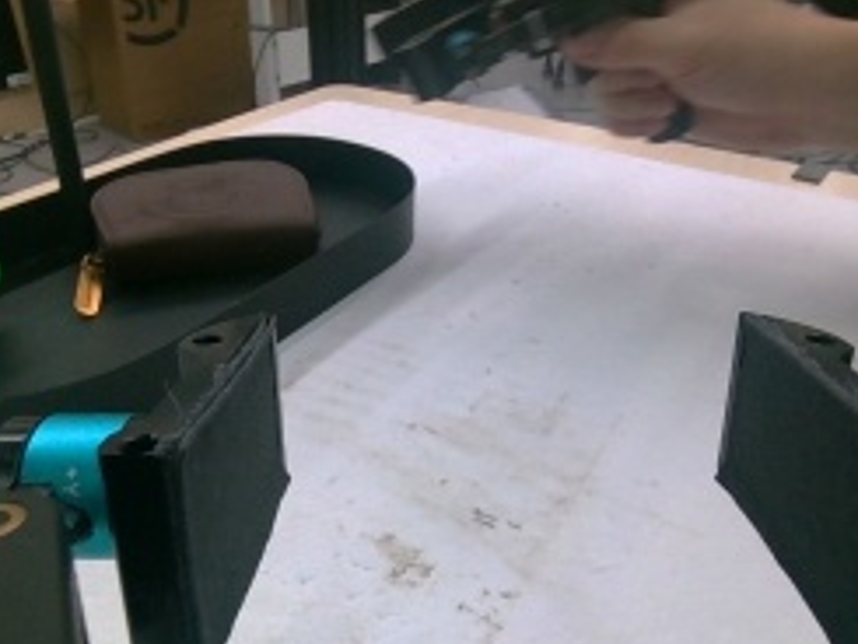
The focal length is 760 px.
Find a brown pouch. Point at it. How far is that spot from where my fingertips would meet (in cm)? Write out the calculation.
Where the fingertips would meet: at (507, 402), depth ≈ 11.2 cm
Brown pouch: at (211, 218), depth ≈ 36.0 cm
Ahead = object depth − fingertip depth = 36.0 − 11.2 = 24.8 cm
Right of the fingertips ≈ -11.6 cm
Down from the fingertips ≈ -7.2 cm
Total distance = √(ahead² + right² + down²) = √(24.8² + (-11.6)² + (-7.2)²) = 28.3 cm
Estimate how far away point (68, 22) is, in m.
2.370
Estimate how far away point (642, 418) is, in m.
0.286
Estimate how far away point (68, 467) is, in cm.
8.1
